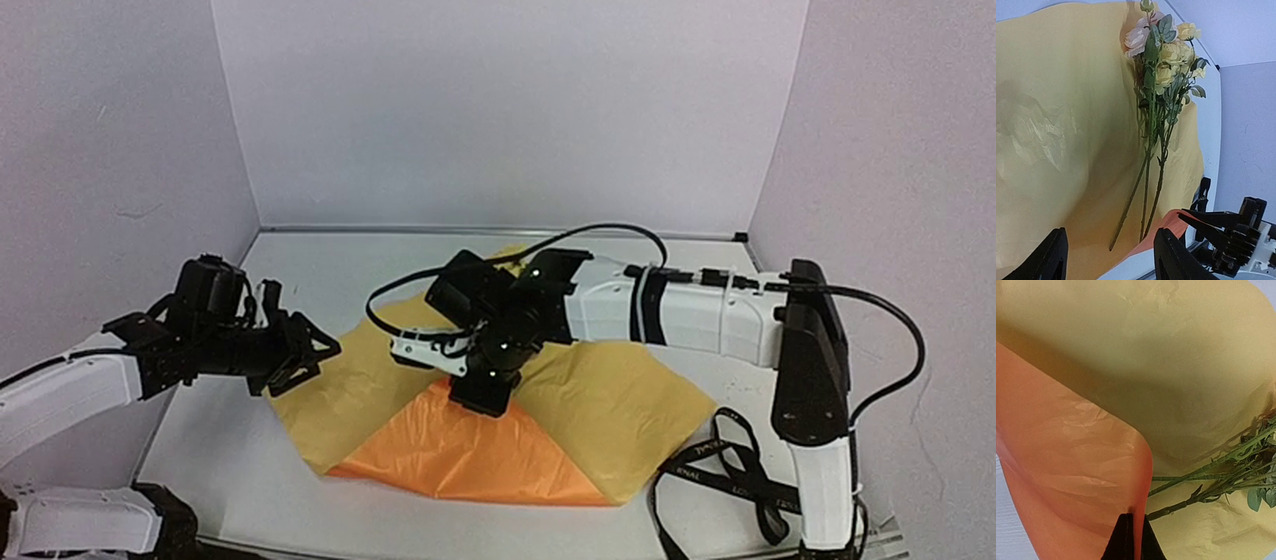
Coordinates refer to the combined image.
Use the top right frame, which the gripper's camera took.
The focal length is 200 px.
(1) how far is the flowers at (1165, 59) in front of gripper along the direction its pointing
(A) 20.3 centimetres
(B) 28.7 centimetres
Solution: B
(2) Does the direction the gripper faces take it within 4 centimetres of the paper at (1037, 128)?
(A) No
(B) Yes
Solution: A
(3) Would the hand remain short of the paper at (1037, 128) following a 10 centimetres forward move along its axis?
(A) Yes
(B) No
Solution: A
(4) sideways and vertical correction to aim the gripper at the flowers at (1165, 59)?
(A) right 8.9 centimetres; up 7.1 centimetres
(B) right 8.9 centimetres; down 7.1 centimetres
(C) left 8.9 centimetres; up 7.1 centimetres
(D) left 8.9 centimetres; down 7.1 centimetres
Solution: A
